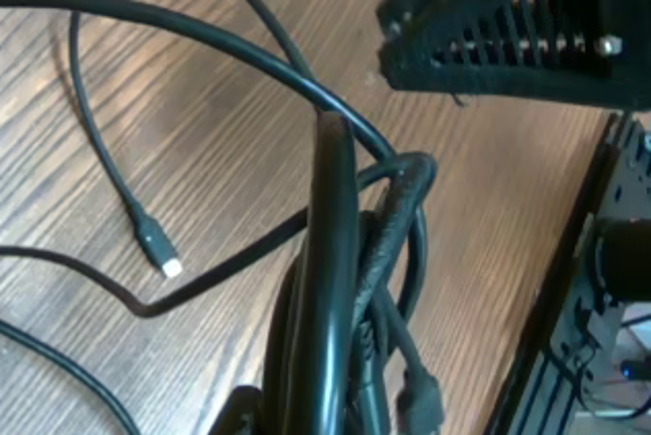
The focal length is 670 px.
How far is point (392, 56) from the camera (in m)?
0.200
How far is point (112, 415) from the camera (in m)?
0.317
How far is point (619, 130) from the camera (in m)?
0.586
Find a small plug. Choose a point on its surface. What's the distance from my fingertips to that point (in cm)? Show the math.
Where the fingertips would meet: at (293, 423), depth ≈ 9.5 cm
Small plug: at (149, 236), depth ≈ 33.5 cm
Ahead = object depth - fingertip depth = 33.5 - 9.5 = 24.0 cm
Right of the fingertips ≈ -7.5 cm
Down from the fingertips ≈ -0.9 cm
Total distance = √(ahead² + right² + down²) = √(24.0² + (-7.5)² + (-0.9)²) = 25.2 cm
